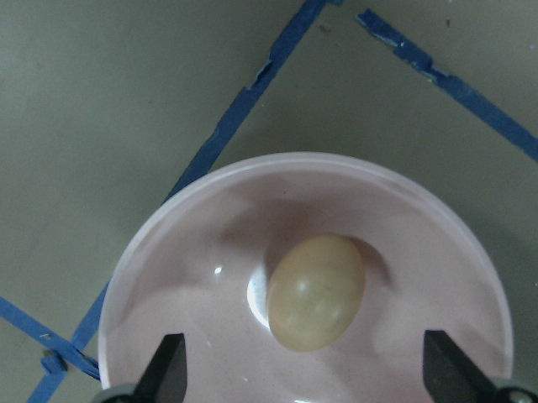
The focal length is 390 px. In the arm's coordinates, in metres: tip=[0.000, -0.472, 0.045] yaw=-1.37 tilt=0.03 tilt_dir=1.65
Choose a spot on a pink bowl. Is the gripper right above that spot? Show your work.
Pink bowl: at (191, 274)
Going straight down, the gripper lands at: (299, 327)
Offset right in the picture ≈ -0.050 m
Offset up in the picture ≈ 0.021 m
Picture right, in the arm's axes = (cos(yaw), sin(yaw)) = (cos(-1.37), sin(-1.37)) = (0.199, -0.980)
Picture up, in the arm's axes = (-sin(yaw), cos(yaw)) = (0.980, 0.199)
Move = offset right × picture right + offset up × picture up = -0.050 × (0.199, -0.980) + 0.021 × (0.980, 0.199) = (0.011, 0.053) m
New position = tip + move = (0.000, -0.472) + (0.011, 0.053) = (0.011, -0.419) m
Distance to move = √(0.011² + 0.053²) = 0.054 m
Lined up (within 0.02 m)? 0.054 ≥ 0.02, so no
